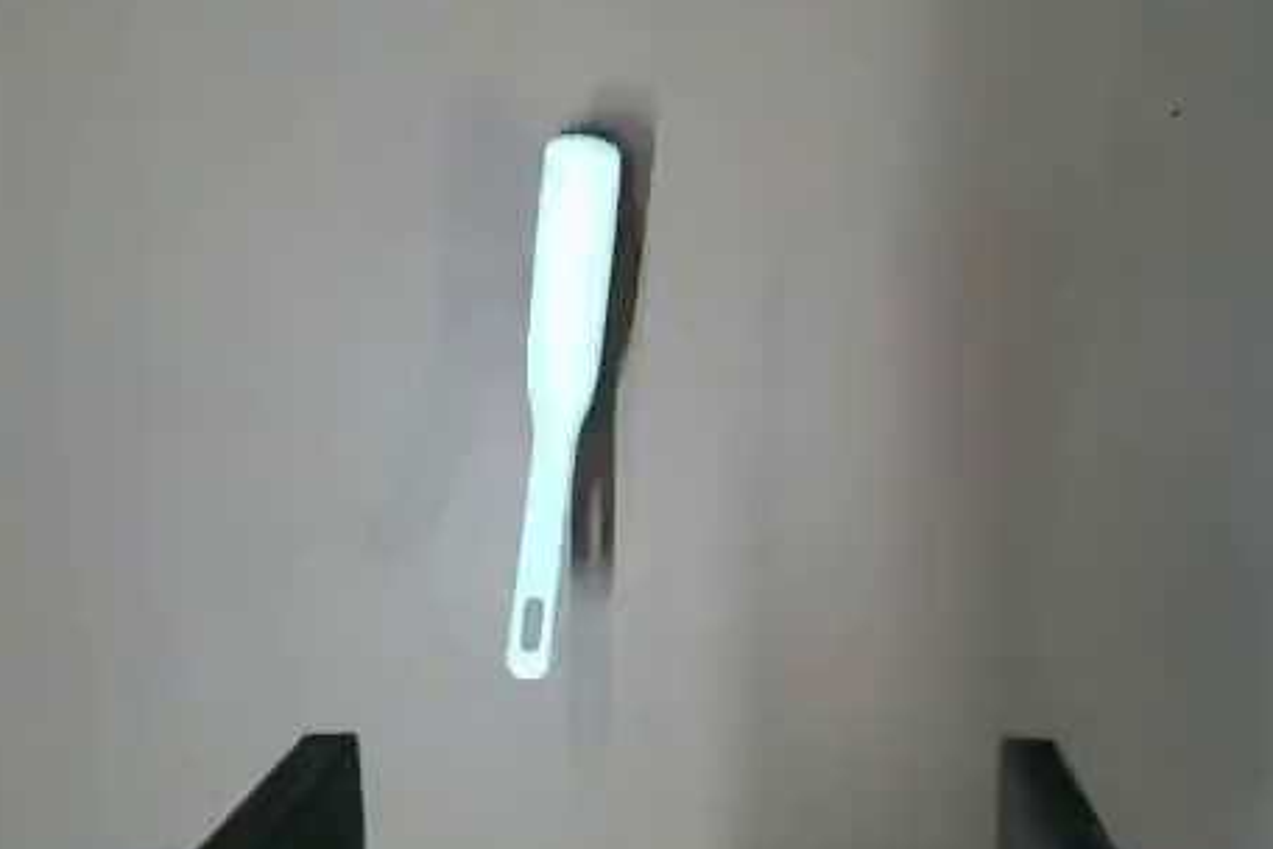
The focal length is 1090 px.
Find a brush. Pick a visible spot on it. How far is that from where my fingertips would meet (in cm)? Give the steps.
Where the fingertips would meet: at (687, 755), depth ≈ 15.6 cm
Brush: at (559, 375), depth ≈ 56.7 cm
Ahead = object depth − fingertip depth = 56.7 − 15.6 = 41.1 cm
Right of the fingertips ≈ -8.8 cm
Down from the fingertips ≈ -6.5 cm
Total distance = √(ahead² + right² + down²) = √(41.1² + (-8.8)² + (-6.5)²) = 42.5 cm
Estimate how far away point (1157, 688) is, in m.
0.637
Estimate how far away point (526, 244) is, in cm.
60.2
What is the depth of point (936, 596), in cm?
63.0
